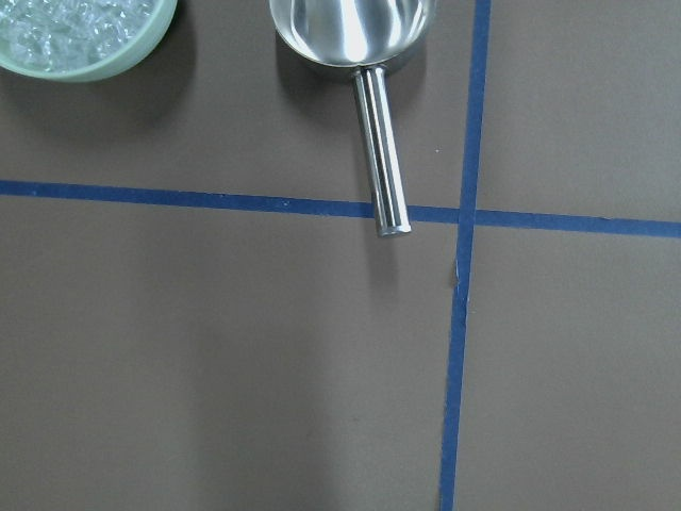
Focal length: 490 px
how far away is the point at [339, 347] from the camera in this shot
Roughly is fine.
13in
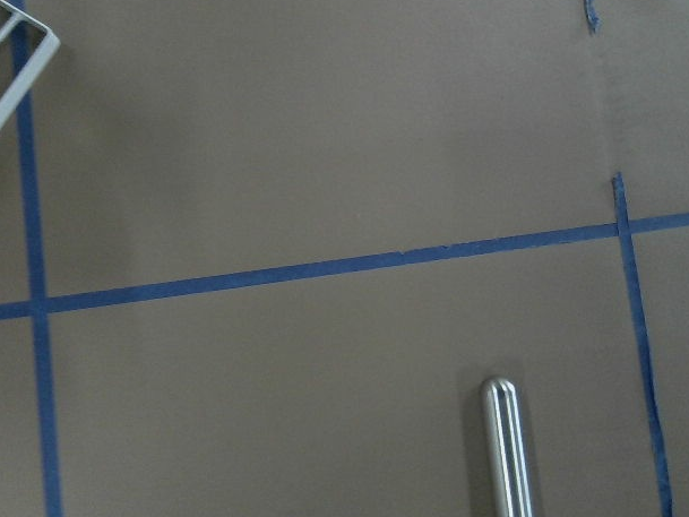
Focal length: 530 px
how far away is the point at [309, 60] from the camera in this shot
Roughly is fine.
14in
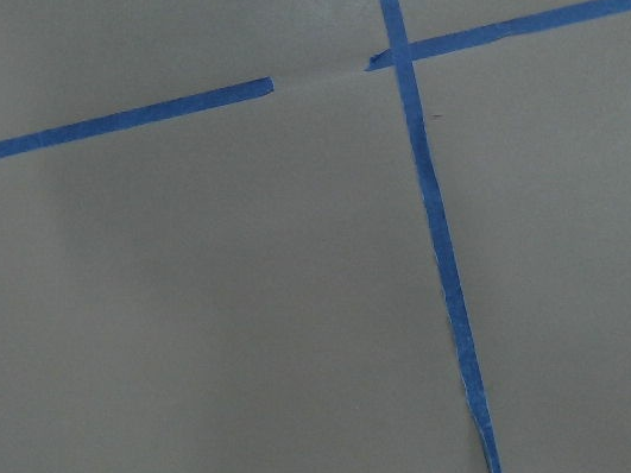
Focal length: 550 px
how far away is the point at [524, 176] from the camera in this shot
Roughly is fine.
12in
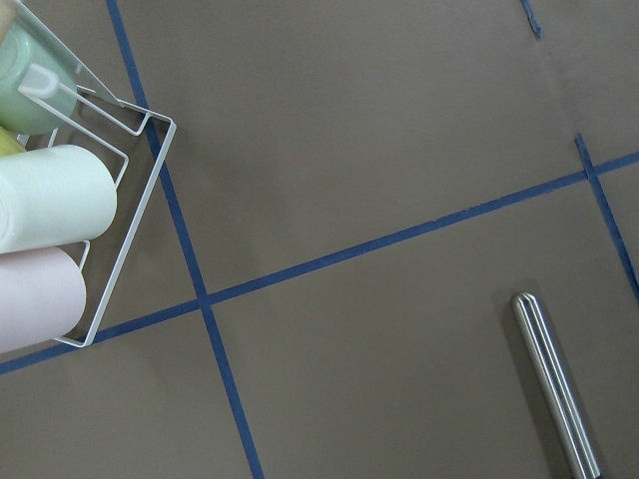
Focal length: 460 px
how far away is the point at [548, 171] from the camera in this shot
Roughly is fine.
18in
